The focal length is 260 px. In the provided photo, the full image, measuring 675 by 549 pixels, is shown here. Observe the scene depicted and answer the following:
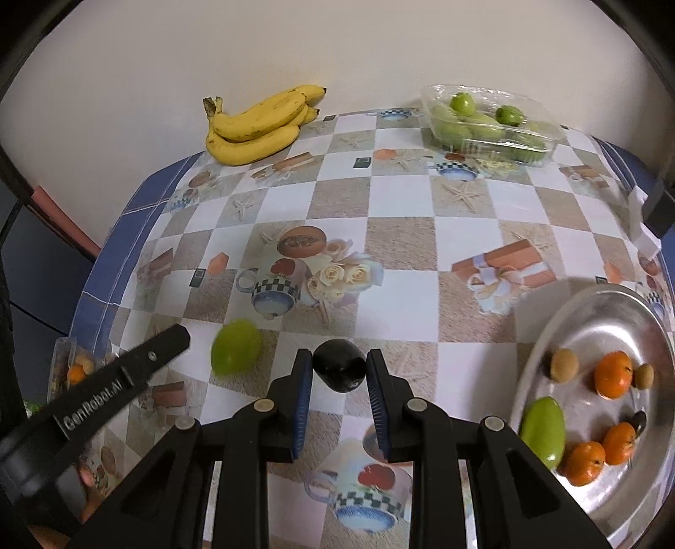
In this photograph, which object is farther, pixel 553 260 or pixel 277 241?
pixel 277 241

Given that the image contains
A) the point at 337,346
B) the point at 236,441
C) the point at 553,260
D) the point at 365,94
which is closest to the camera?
the point at 236,441

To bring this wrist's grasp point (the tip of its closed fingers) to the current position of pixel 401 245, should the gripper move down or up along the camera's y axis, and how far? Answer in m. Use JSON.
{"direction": "up", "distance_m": 0.078}

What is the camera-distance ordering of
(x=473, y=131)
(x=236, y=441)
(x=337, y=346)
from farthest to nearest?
(x=473, y=131) → (x=337, y=346) → (x=236, y=441)

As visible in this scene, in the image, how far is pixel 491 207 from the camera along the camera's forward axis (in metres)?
0.222

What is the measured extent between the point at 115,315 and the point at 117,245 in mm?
211

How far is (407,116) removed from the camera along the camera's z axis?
1.090 feet

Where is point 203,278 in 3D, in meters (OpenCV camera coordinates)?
(-0.157, -0.014, 0.276)

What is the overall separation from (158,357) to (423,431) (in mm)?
138

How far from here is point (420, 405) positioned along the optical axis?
0.077 metres

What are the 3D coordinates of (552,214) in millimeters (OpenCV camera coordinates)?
(236, -83, 200)

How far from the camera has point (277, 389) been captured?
0.292 feet

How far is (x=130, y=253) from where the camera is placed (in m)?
0.370

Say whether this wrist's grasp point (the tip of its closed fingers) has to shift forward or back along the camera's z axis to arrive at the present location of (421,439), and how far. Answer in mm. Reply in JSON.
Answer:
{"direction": "back", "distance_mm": 66}

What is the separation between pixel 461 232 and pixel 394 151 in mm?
152

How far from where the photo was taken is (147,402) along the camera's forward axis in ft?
0.728

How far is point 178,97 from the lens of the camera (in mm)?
348

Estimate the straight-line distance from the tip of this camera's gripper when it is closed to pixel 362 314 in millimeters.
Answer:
85

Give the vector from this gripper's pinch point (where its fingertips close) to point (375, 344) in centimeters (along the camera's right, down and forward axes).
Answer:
(2.9, 0.6, 6.8)

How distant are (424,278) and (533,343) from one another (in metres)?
0.110

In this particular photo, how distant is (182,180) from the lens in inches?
16.62

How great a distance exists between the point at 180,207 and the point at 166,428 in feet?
1.137

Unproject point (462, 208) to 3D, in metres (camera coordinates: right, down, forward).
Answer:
(0.128, -0.083, 0.230)

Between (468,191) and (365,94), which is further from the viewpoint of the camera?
(365,94)

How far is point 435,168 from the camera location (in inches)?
10.34

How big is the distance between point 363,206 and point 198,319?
8.48 inches
